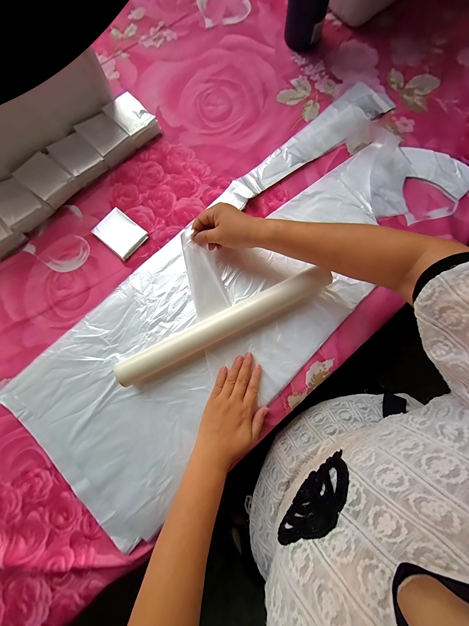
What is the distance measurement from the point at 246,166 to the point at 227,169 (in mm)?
36

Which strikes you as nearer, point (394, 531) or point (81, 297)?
point (394, 531)

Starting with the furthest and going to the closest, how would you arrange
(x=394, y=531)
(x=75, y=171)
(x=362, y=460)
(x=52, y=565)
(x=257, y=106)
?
(x=257, y=106), (x=75, y=171), (x=52, y=565), (x=362, y=460), (x=394, y=531)

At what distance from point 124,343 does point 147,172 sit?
1.064 feet

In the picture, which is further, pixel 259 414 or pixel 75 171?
pixel 75 171

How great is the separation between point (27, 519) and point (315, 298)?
1.805ft

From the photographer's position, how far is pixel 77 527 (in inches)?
13.40

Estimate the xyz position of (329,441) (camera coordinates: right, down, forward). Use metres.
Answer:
(0.139, 0.186, 0.327)

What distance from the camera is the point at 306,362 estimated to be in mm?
371

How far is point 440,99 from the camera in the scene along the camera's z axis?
0.434m

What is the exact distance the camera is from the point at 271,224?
31.1 cm

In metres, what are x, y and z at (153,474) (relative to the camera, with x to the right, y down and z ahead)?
(-0.119, 0.239, 0.344)

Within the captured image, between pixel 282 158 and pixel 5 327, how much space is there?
0.570 meters

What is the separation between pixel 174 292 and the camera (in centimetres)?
39.4

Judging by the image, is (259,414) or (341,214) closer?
(259,414)

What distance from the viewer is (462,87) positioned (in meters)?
0.434

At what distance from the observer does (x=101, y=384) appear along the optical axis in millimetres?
367

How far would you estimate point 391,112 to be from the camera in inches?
17.24

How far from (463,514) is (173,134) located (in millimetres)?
636

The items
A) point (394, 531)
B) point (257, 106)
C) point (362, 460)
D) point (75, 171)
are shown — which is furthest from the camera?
point (257, 106)

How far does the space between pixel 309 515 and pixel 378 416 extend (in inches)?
7.84

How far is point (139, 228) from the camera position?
409mm

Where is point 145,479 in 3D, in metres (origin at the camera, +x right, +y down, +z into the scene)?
(-0.130, 0.246, 0.343)
